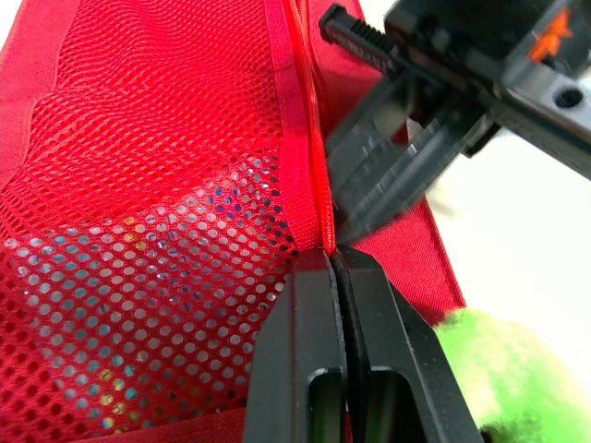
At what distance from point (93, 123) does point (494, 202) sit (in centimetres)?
16.5

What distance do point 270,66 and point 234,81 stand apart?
1.7cm

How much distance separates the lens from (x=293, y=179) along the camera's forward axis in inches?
4.52

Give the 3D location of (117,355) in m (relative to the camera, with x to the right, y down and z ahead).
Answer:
(-0.047, 0.035, 0.095)

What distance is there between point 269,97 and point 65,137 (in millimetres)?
77

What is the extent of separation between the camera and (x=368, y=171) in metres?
0.107

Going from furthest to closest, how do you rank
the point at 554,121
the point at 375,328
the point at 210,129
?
the point at 210,129 > the point at 554,121 > the point at 375,328

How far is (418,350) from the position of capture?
0.061m

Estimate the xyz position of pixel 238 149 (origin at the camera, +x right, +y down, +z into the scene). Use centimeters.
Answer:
(-2.0, -2.5, 12.7)

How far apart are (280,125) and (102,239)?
70mm

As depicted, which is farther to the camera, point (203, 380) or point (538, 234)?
point (538, 234)

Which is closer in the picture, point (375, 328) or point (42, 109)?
point (375, 328)

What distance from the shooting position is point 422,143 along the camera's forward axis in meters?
0.106

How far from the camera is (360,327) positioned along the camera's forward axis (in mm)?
62

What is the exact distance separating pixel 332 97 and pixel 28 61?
0.136 m

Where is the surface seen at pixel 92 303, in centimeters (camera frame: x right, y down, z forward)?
(-5.7, 2.3, 10.1)

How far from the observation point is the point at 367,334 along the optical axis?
0.060m

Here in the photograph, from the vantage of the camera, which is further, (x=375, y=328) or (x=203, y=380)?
(x=203, y=380)

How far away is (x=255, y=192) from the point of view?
117 mm

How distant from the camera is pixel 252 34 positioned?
6.42 inches

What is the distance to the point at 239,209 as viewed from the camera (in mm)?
115

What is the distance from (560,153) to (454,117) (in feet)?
0.092

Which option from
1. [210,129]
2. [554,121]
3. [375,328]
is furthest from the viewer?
[210,129]
